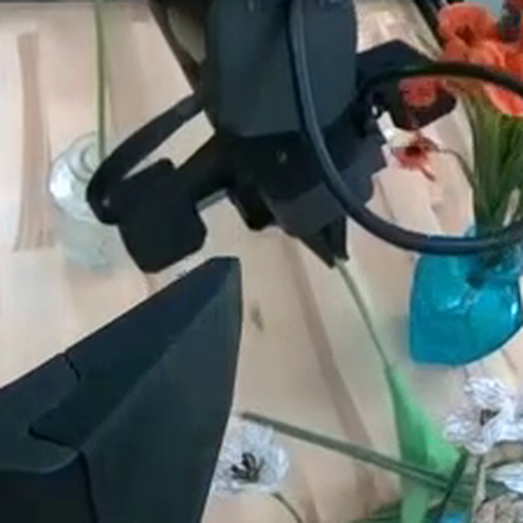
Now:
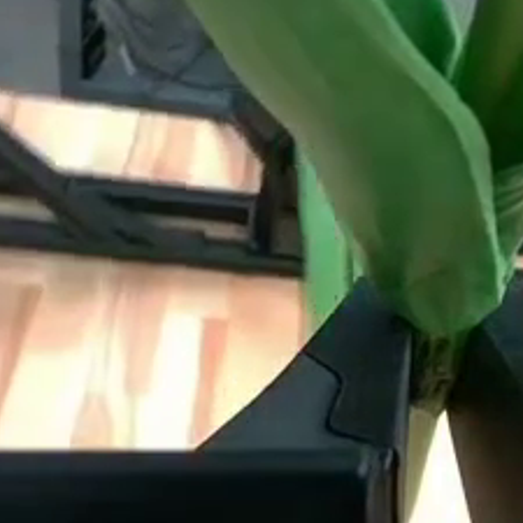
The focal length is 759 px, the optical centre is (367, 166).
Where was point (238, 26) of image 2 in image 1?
moved
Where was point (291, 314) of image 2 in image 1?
[88, 21]
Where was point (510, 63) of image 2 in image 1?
moved
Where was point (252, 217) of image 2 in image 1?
out of view
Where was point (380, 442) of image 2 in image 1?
on the gripper
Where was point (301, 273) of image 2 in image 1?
out of view
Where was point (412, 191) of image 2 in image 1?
moved
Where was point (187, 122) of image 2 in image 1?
out of view
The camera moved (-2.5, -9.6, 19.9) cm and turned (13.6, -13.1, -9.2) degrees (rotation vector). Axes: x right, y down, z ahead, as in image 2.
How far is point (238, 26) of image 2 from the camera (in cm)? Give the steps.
Match in image 1: it moved, so can't triangulate
Estimated depth ≈ 7.8 cm
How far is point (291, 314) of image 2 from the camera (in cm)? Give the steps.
Match in image 1: (88, 21)
Lens distortion: small
With the camera's turn undone = (88, 21) rotated by (-13.6, 13.1, 9.2) degrees = (287, 179)
Parallax in y = 179 - 314 = -135 px
Pixels from centre = 179 - 166 = 13 px
Depth = (focal length * move down - pixels from centre * move ahead) / parallax = (759 * (-9.6) - 13 * 19.9) / (-135) = (-7286.4 - 258.7) / (-135) = -7545.1 / (-135) = 55.9 cm
